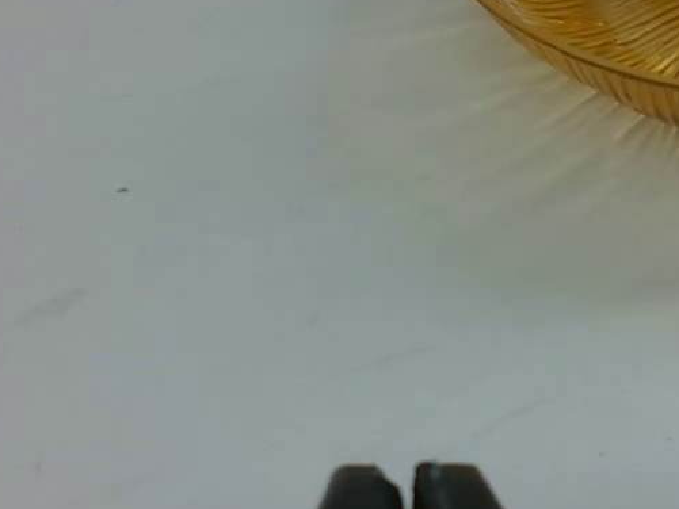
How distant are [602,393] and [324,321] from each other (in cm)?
7.5

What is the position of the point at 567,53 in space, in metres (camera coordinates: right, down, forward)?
(0.059, -0.052, 0.313)

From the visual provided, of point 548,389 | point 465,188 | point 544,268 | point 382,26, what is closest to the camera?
point 548,389

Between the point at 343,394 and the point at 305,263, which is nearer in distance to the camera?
the point at 343,394

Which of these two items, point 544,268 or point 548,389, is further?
point 544,268

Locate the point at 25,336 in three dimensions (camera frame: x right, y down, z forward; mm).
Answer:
(-86, 22, 337)

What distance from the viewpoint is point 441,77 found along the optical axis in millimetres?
383

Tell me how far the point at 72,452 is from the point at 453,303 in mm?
100

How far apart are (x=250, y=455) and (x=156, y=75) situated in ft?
0.589

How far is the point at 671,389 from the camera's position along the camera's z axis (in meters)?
0.271

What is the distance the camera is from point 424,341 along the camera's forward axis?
0.300 meters

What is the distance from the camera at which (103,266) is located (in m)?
0.351

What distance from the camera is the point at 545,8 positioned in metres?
0.379

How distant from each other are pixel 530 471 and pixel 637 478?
23mm

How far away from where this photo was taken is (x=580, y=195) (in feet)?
1.072

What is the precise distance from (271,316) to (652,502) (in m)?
0.113

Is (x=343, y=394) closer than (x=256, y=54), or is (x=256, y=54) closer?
(x=343, y=394)

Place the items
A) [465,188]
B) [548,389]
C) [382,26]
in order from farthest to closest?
1. [382,26]
2. [465,188]
3. [548,389]

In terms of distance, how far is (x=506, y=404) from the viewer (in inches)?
11.00

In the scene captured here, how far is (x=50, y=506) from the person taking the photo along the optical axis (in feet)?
0.947

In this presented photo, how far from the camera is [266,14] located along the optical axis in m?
0.435

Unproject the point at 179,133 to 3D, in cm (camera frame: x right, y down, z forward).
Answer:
(-5.1, -3.9, 39.2)

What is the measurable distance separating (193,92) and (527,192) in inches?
5.15
